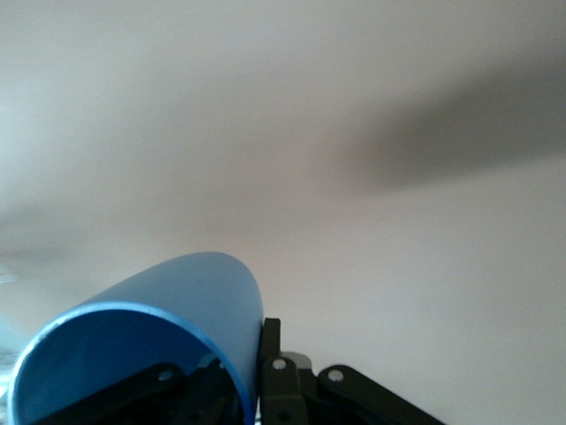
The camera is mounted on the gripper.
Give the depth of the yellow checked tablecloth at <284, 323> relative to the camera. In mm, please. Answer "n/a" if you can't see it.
n/a
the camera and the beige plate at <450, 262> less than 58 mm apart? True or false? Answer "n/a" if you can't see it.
n/a
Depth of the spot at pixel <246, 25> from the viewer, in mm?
282 mm
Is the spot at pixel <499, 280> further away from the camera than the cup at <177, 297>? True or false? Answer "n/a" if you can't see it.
True
